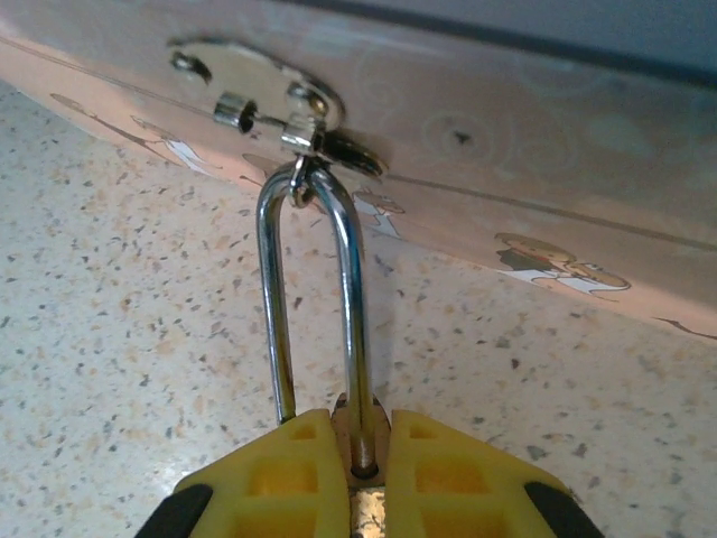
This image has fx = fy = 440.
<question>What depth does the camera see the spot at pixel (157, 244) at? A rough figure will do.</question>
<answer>Around 5 inches.</answer>
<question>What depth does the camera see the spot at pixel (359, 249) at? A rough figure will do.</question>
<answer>Around 3 inches.</answer>
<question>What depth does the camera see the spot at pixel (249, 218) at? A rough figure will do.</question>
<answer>Around 5 inches.</answer>
